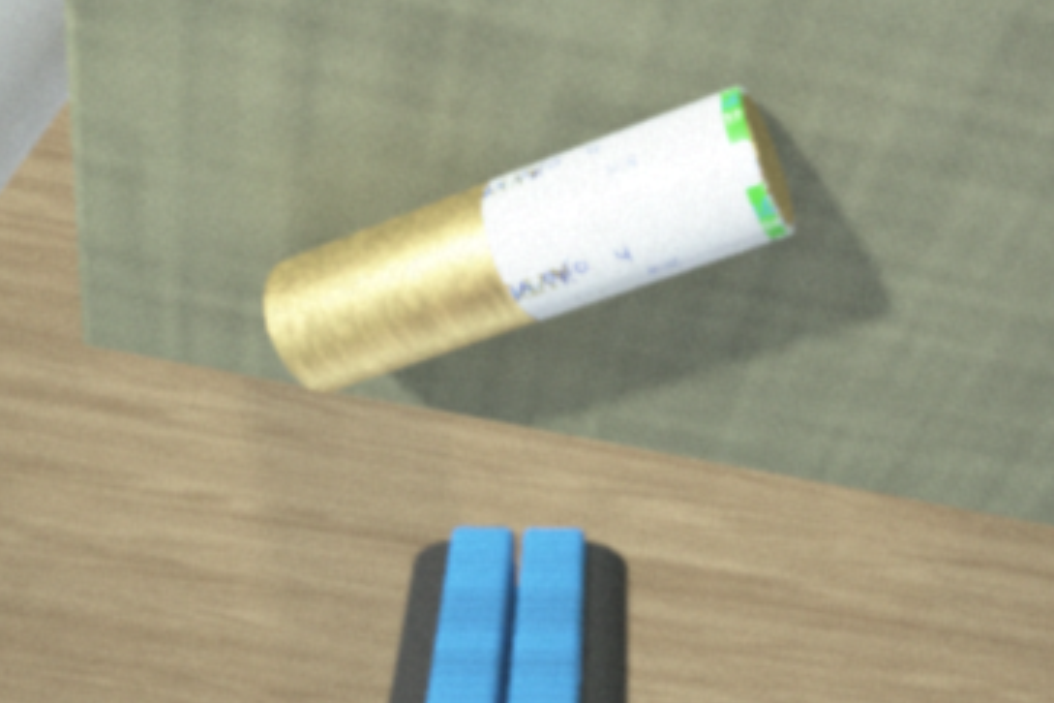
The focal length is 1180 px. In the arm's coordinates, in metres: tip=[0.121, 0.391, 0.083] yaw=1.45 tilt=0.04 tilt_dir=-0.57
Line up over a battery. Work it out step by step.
Battery: pixel (532, 245)
Spot straight below the gripper: (552, 271)
Gap right in the picture ≈ -0.001 m
Gap up in the picture ≈ 0.018 m
Picture right, in the arm's axes = (cos(yaw), sin(yaw)) = (cos(1.45), sin(1.45)) = (0.121, 0.993)
Picture up, in the arm's axes = (-sin(yaw), cos(yaw)) = (-0.993, 0.121)
Move = gap right × picture right + gap up × picture up = -0.001 × (0.121, 0.993) + 0.018 × (-0.993, 0.121) = (-0.018, 0.001) m
Goal = tip + move = (0.121, 0.391) + (-0.018, 0.001) = (0.103, 0.392) m
Distance to move = √((-0.018)² + 0.001²) = 0.018 m
Lined up to begin with (within 0.02 m)? 0.018 < 0.02, so yes
